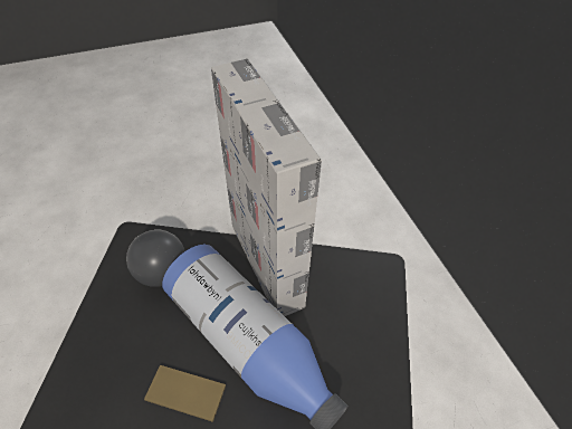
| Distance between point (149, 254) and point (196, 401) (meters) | 0.137 meters |
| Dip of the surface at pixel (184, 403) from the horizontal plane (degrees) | 1 degree |
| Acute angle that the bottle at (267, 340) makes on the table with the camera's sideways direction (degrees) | 46 degrees |
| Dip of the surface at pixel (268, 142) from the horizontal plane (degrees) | 0 degrees |
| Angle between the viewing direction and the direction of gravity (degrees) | 39 degrees |
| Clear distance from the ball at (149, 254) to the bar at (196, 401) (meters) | 0.074 meters |
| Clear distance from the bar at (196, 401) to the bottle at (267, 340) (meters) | 0.018 meters |
